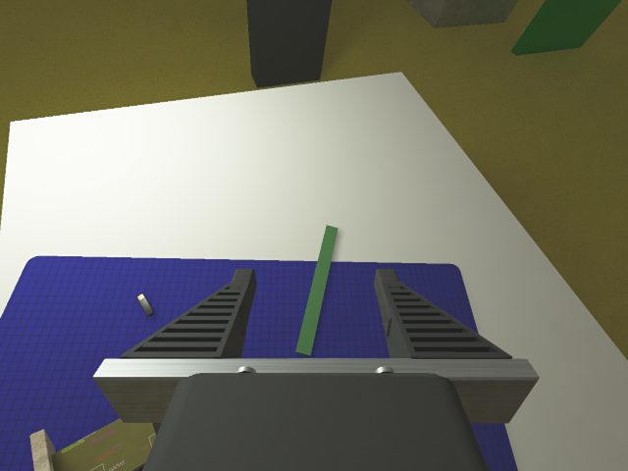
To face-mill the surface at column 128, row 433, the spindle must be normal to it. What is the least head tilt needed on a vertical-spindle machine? 0°
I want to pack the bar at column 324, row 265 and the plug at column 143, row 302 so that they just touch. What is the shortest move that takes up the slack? 207 millimeters
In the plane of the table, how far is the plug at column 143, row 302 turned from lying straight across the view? 50°
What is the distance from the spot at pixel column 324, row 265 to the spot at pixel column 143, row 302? 270 millimeters
